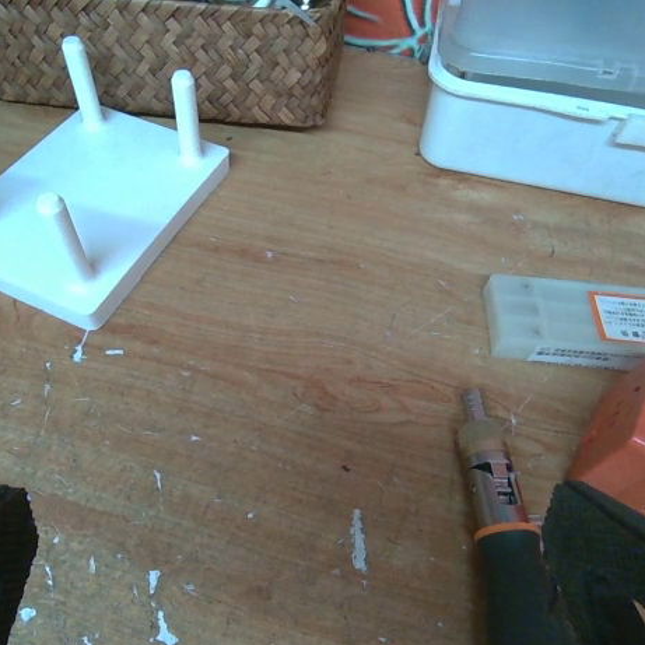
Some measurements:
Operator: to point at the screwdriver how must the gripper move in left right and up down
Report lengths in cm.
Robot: right 9.0 and down 12.1
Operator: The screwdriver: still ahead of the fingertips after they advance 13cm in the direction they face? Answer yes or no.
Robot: no
